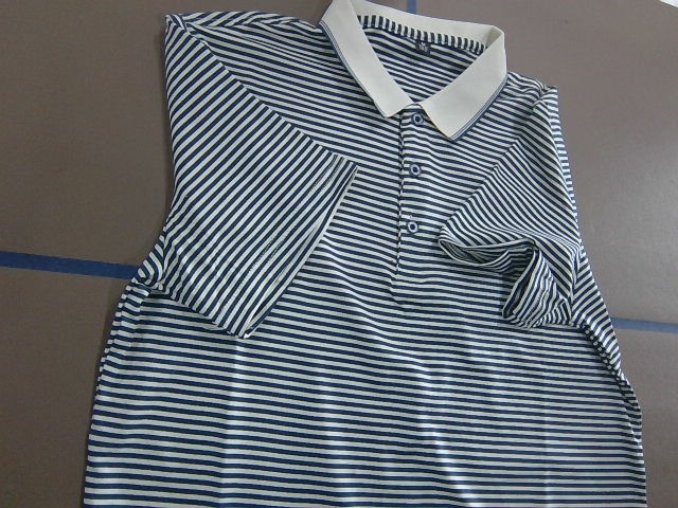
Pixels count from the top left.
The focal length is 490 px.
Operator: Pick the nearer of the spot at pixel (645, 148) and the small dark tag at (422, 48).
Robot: Going with the small dark tag at (422, 48).
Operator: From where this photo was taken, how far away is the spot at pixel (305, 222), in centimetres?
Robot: About 38.2 centimetres from the camera.
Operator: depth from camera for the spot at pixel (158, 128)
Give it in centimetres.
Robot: Close to 36.8 centimetres.
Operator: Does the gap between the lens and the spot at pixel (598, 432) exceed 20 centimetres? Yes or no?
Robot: yes
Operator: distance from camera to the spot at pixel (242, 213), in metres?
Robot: Somewhere near 0.369 metres.
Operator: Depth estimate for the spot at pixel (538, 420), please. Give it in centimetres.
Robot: Looks like 41.9 centimetres.
